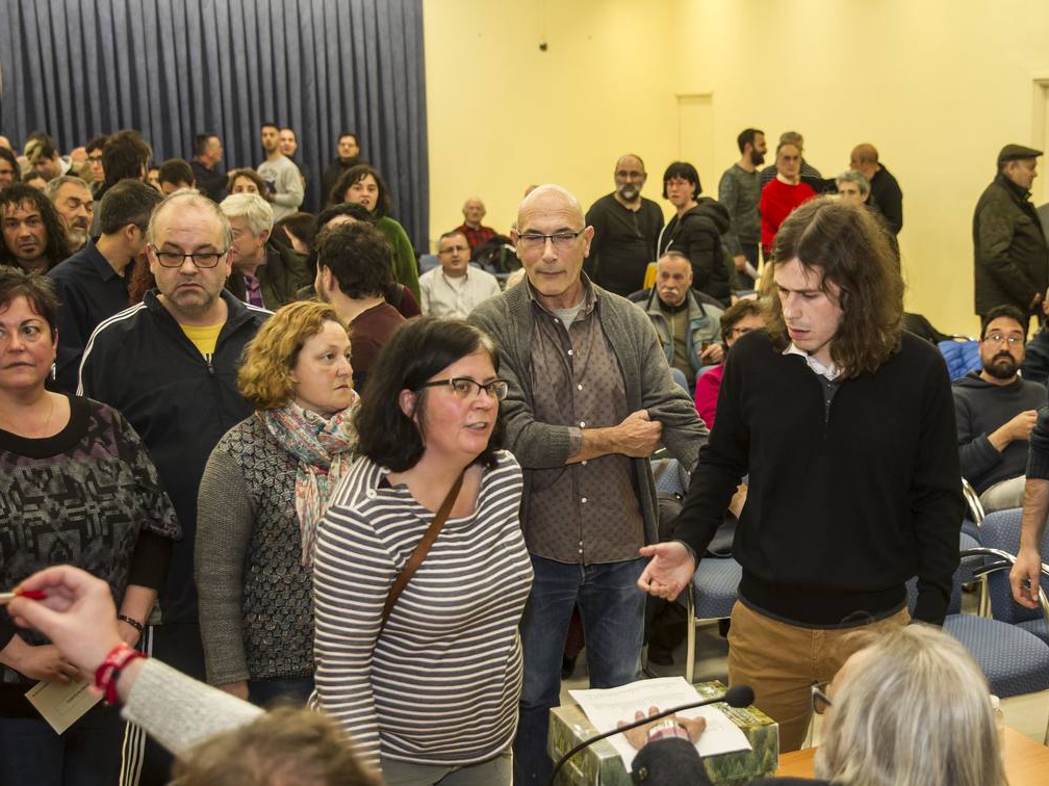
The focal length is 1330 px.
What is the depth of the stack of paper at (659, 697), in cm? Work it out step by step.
Edges: (569, 692), (750, 748)
Real size ≈ 31.4 cm
Apparent size = √((750 - 569)² + (748 - 692)²) = 189 px
Depth = focal length · real size / apparent size = 1330 · 31.4 / 189 = 221.0 cm
